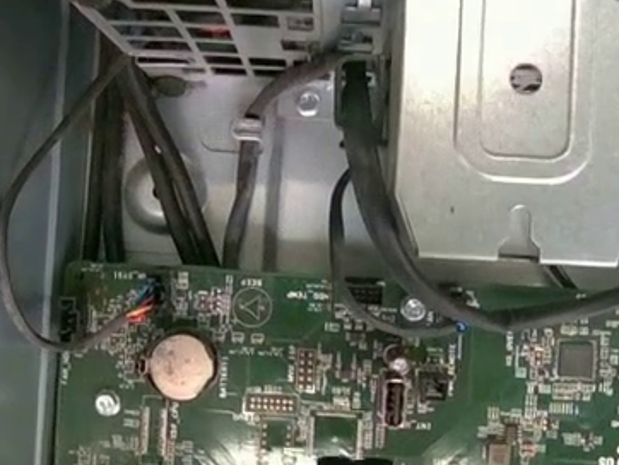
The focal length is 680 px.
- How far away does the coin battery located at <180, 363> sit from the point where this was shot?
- Depth: 208 millimetres.
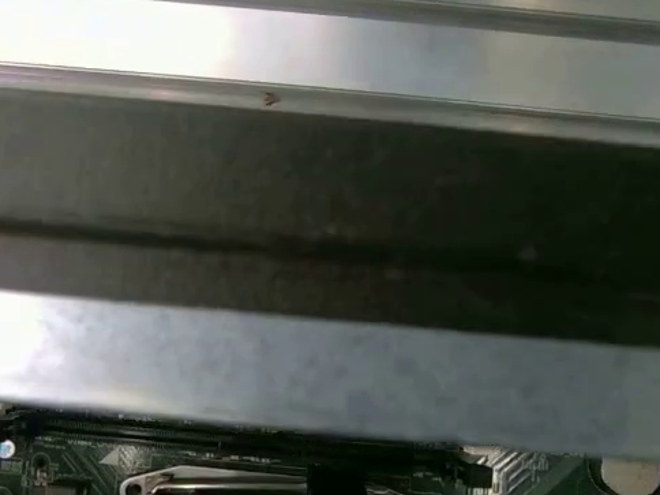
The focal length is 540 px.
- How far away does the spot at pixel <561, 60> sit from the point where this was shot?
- Depth: 224 millimetres.
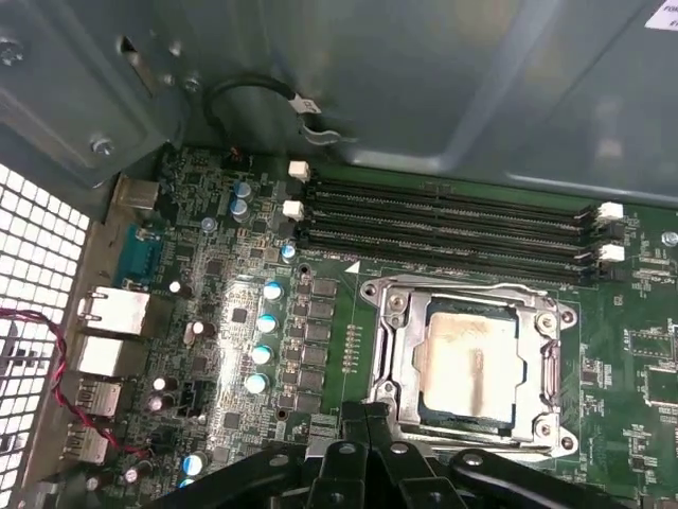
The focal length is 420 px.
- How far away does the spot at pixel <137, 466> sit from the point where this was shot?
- Depth: 170 millimetres.
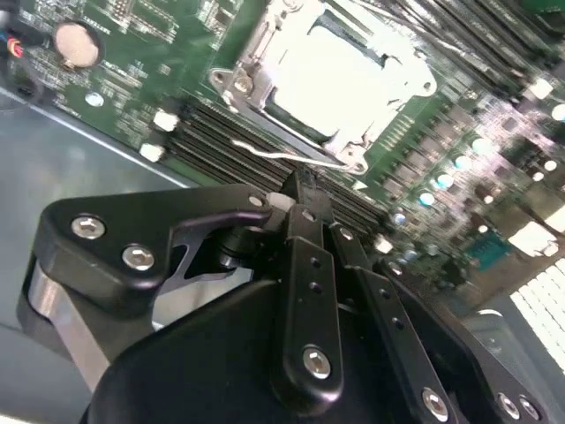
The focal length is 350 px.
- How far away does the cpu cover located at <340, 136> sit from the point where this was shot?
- Depth: 191 millimetres.
